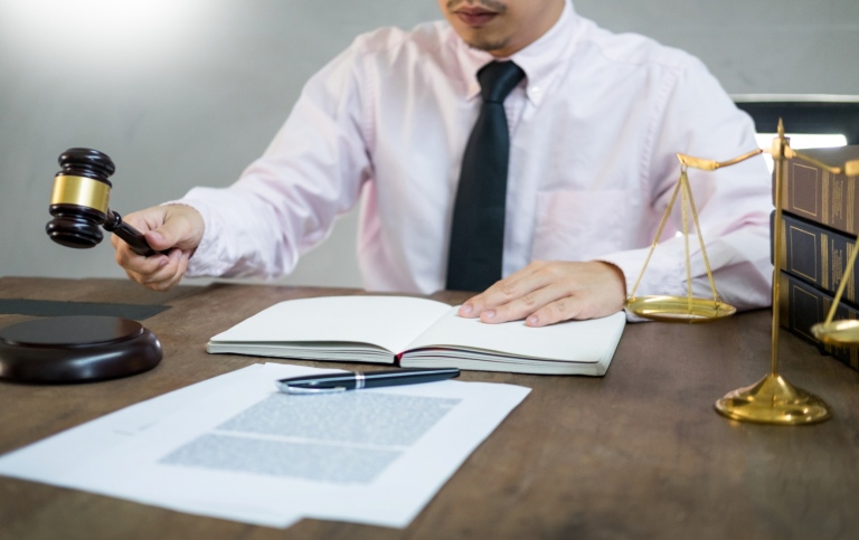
> Measure longest side of the white page located at (315,438). In meters, please.
0.296 m
> Would you mind estimating how wide the pen located at (365,379) is, in meters?
0.010 m
> Judging by the image, how wide do you think the shirt sleeve located at (713,200) is, in meters?
0.196 m
> Please estimate the real-world length of the scale pan located at (679,309), taking its longest visible dimension. In meters, please.
0.087 m
